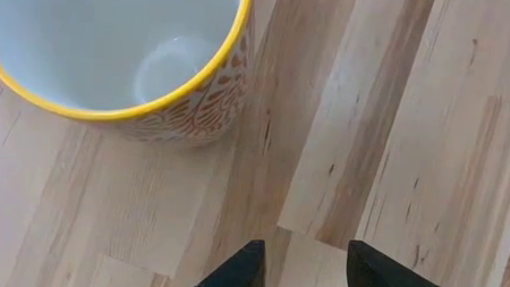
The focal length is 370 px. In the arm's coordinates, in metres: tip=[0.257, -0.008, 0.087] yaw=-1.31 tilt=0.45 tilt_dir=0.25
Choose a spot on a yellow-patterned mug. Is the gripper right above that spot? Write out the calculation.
Yellow-patterned mug: pixel (125, 56)
Where the gripper would land: (296, 244)
Error right in the picture ≈ -0.095 m
Error up in the picture ≈ 0.103 m
Picture right, in the arm's axes = (cos(yaw), sin(yaw)) = (cos(-1.31), sin(-1.31)) = (0.258, -0.966)
Picture up, in the arm's axes = (-sin(yaw), cos(yaw)) = (0.966, 0.258)
Move = error right × picture right + error up × picture up = -0.095 × (0.258, -0.966) + 0.103 × (0.966, 0.258) = (0.075, 0.118) m
Target = tip + move = (0.257, -0.008) + (0.075, 0.118) = (0.332, 0.110) m
Distance to move = √(0.075² + 0.118²) = 0.140 m
Lined up (within 0.02 m)? 0.140 ≥ 0.02, so no
